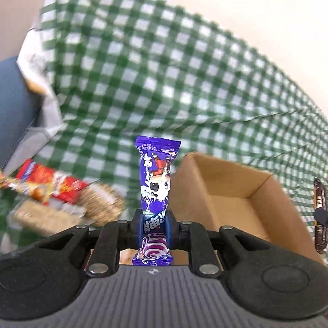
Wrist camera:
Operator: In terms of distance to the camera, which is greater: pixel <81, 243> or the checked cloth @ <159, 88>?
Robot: That's the checked cloth @ <159, 88>.
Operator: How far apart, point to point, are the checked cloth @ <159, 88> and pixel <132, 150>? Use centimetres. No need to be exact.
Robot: 19 centimetres
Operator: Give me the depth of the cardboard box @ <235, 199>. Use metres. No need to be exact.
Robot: Depth: 0.47 metres.
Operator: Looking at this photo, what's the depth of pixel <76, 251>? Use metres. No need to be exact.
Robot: Somewhere near 0.07 metres.
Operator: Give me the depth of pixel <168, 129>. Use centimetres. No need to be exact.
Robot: Approximately 56 centimetres.
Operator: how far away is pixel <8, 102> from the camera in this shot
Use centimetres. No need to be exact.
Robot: Estimated at 23 centimetres.
